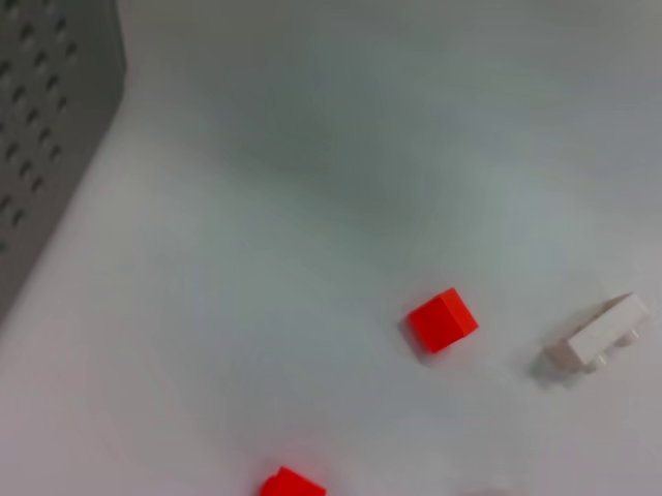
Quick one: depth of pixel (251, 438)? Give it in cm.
19.3 centimetres
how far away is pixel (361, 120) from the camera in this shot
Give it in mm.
229 millimetres
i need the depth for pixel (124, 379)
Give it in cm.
19.3 centimetres
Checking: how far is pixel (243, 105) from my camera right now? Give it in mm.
224 millimetres
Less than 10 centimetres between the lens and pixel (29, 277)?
no
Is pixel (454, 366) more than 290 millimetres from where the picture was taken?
no
